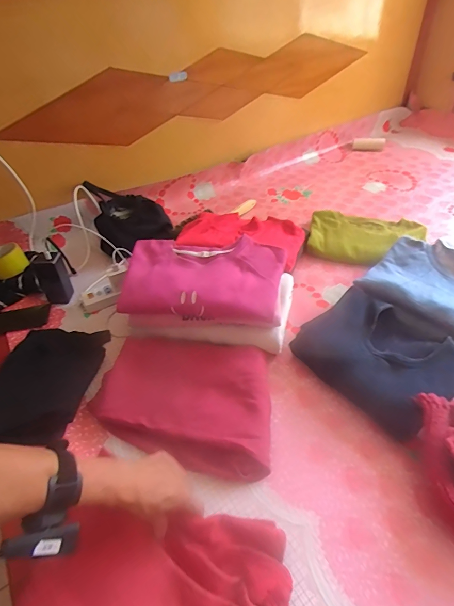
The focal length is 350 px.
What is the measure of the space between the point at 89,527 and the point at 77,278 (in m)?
0.678

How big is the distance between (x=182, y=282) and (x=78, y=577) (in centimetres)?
48.3

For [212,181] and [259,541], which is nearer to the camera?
[259,541]

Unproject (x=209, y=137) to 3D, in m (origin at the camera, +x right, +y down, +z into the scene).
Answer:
(-0.062, -0.593, 1.243)

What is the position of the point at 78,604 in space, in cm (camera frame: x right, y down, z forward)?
(-17.6, 35.6, 41.0)

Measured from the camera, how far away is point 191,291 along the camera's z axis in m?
0.697

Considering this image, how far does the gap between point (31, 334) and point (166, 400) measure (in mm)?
375

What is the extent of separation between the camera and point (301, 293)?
0.891m

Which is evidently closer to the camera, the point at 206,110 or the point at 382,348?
the point at 382,348

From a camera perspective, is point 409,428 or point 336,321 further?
point 336,321

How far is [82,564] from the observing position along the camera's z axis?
1.430 feet

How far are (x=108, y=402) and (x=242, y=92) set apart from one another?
1082mm

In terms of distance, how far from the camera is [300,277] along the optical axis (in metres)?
0.949

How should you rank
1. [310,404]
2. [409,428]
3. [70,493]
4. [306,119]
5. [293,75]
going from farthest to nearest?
[306,119], [293,75], [310,404], [409,428], [70,493]

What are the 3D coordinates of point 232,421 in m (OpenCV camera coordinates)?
(0.009, 0.207, 0.606)

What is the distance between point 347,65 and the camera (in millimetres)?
1372

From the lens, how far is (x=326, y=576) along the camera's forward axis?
1.550ft

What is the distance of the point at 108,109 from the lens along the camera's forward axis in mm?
958

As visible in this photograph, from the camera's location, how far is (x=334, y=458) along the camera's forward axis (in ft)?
1.935

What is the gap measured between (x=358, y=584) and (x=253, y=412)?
0.895 ft

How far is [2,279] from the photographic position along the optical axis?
89.1cm

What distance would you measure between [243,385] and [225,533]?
9.60 inches

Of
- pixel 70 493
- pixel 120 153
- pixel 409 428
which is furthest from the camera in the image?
pixel 120 153
